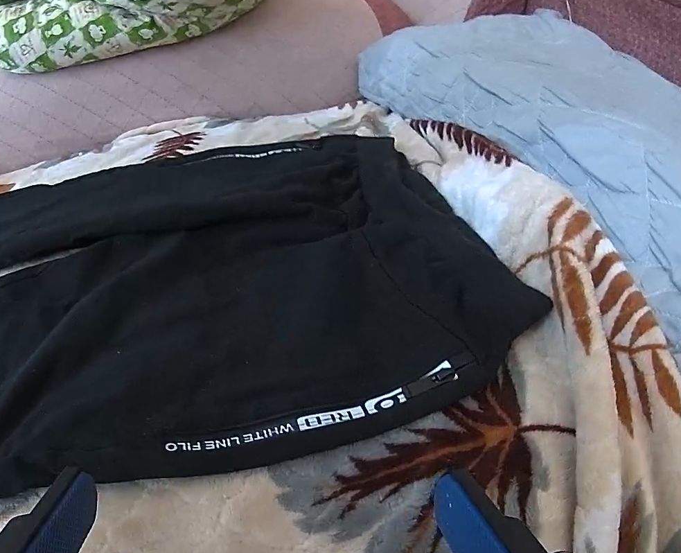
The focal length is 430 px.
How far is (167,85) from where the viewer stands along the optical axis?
20.34 inches

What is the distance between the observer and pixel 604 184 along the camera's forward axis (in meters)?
0.27

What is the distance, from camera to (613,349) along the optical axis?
0.20 m

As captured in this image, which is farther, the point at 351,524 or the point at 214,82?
the point at 214,82

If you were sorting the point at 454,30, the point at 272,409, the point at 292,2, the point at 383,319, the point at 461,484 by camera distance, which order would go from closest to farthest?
1. the point at 461,484
2. the point at 272,409
3. the point at 383,319
4. the point at 454,30
5. the point at 292,2

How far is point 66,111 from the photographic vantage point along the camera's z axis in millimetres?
472

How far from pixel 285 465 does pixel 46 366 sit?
13.2 cm

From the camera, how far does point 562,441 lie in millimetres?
173

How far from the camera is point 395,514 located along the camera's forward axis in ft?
0.47

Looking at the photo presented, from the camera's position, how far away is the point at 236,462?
0.16 metres

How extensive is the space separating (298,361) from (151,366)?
0.07 m

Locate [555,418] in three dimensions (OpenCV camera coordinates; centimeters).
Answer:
(11.0, 6.4, 18.4)

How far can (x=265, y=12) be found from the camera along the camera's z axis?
53.4cm

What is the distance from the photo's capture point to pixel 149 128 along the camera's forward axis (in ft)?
1.72

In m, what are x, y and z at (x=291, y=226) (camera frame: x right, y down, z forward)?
(-0.033, -0.034, 0.288)

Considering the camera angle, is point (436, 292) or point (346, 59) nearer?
point (436, 292)

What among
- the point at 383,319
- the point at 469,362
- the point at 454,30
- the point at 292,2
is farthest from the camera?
the point at 292,2

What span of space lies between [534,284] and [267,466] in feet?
0.59

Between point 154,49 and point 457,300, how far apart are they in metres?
0.52

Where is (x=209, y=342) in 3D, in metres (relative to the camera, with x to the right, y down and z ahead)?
(-0.065, 0.033, 0.204)

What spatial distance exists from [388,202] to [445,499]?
0.769 feet

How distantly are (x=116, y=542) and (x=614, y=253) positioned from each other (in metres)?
0.30

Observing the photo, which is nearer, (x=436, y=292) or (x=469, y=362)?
(x=469, y=362)
